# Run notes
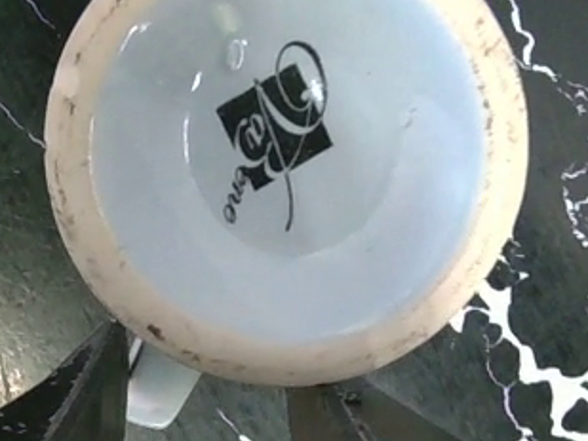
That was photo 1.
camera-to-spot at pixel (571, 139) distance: 8.2 inches
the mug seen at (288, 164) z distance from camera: 4.9 inches
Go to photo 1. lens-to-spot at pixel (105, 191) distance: 4.6 inches
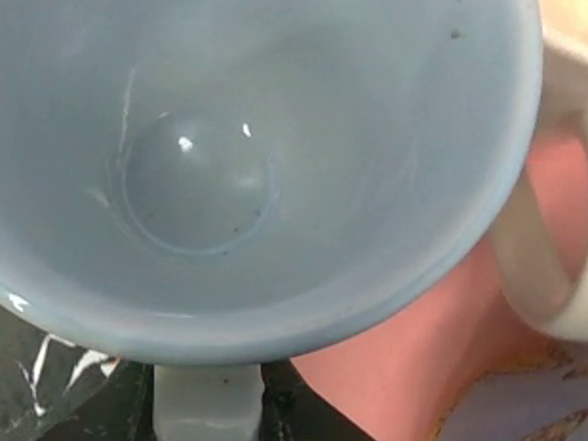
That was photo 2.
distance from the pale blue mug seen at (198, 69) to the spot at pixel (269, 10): 0.7 inches
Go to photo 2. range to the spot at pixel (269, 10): 5.1 inches
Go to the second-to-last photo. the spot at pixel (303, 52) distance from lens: 4.9 inches
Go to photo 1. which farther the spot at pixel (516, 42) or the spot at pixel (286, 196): the spot at pixel (516, 42)
